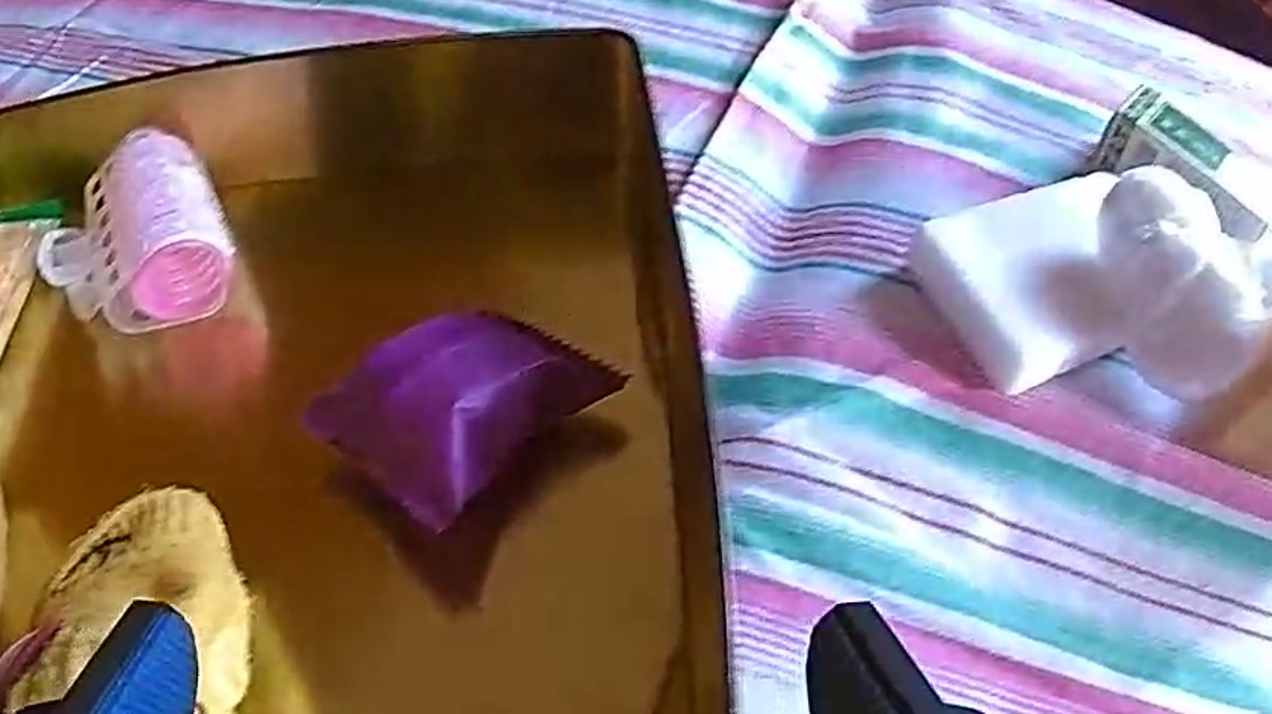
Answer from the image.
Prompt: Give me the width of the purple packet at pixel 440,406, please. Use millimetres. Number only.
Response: 57

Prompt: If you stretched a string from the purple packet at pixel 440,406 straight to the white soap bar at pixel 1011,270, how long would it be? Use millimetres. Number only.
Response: 168

